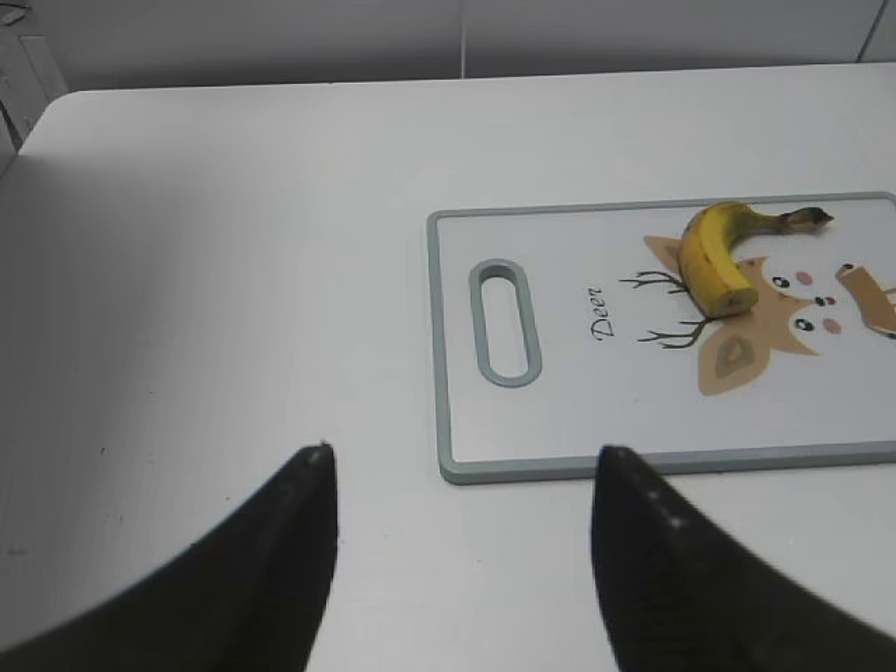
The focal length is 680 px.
1. In a vertically flipped version of this photo, is the banana on the right or left?
right
2. Would moving the gripper right in the camera's view bring it closer to the banana?
yes
